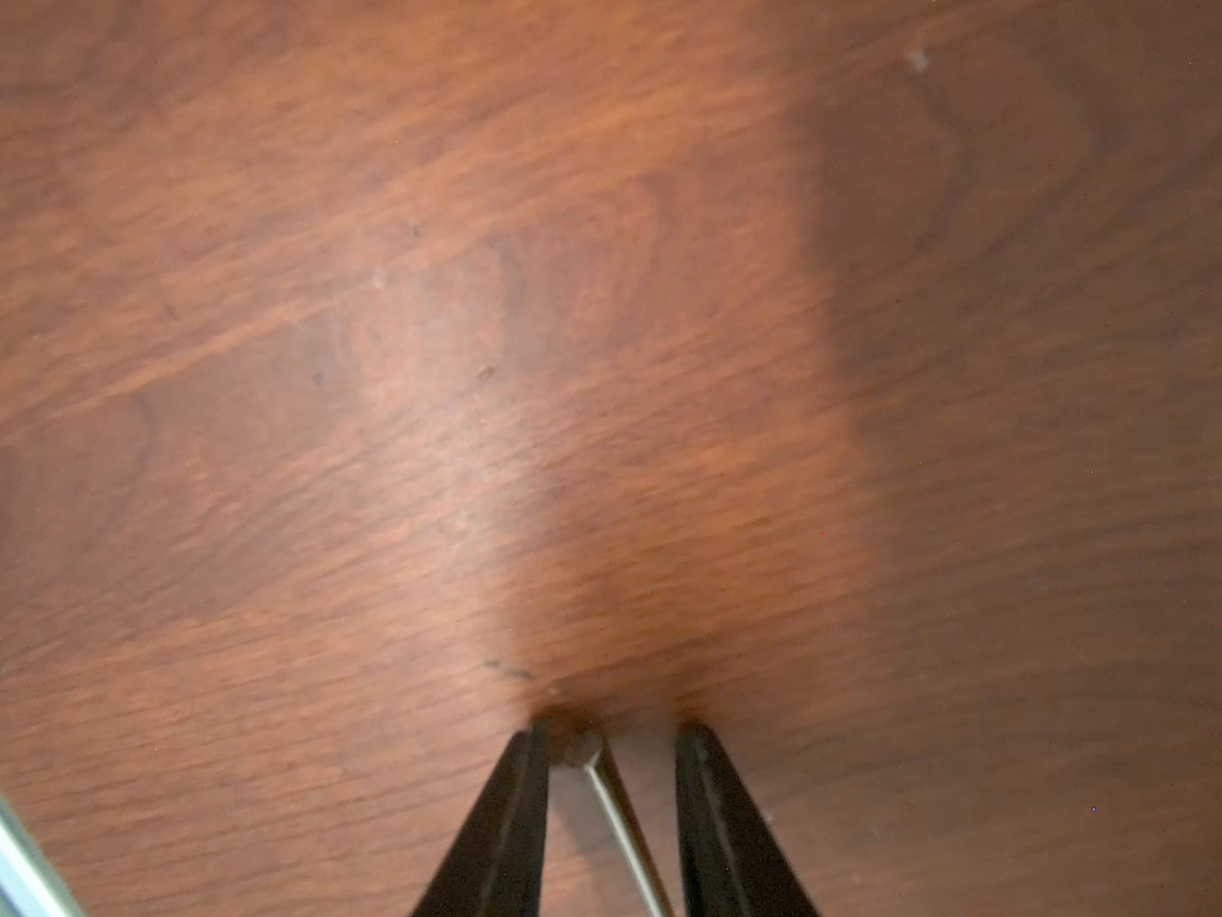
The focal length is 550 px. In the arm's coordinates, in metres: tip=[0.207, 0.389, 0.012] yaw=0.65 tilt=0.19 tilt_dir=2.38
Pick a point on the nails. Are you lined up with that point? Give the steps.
Nails: at (615, 811)
Going straight down, the gripper lands at: (627, 769)
Error right in the picture ≈ -0.002 m
Error up in the picture ≈ -0.005 m
Picture right, in the arm's axes = (cos(yaw), sin(yaw)) = (cos(0.65), sin(0.65)) = (0.796, 0.605)
Picture up, in the arm's axes = (-sin(yaw), cos(yaw)) = (-0.605, 0.796)
Move = error right * picture right + error up * picture up = -0.002 * (0.796, 0.605) + (-0.005) * (-0.605, 0.796) = (0.001, -0.005) m
Goal = tip + move = (0.207, 0.389) + (0.001, -0.005) = (0.208, 0.384) m
Length of the move = sqrt(0.001^2 + (-0.005)^2) = 0.005 m
Lined up (within 0.02 m)? 0.005 < 0.02, so yes
